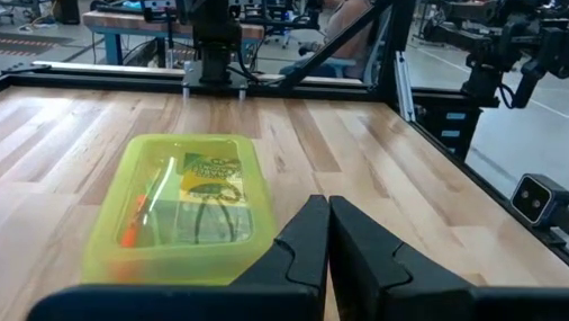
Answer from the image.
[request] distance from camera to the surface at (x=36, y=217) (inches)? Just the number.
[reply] 13.7
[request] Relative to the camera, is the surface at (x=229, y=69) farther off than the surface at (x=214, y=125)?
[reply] Yes.
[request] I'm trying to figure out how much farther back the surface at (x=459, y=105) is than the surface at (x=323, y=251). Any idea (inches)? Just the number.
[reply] 26.4
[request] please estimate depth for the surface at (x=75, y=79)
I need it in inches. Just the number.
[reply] 26.3
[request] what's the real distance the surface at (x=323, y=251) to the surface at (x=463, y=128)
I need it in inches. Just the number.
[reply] 31.5
